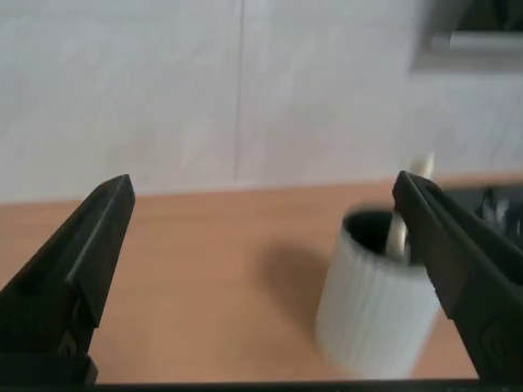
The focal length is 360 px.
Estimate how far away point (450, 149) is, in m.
1.070
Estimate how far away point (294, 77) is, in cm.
83.6
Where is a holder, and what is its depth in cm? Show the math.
Position in the image: (371, 305)
Endpoints: (325, 279), (435, 312)
Size in pixels = sqrt((435 - 325)^2 + (312 - 279)^2) = 115 px
Actual size: about 13.5 cm
Depth = focal length * actual size / size in pixels = 360 * 13.5 / 115 = 42.3 cm
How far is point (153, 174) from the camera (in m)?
0.890
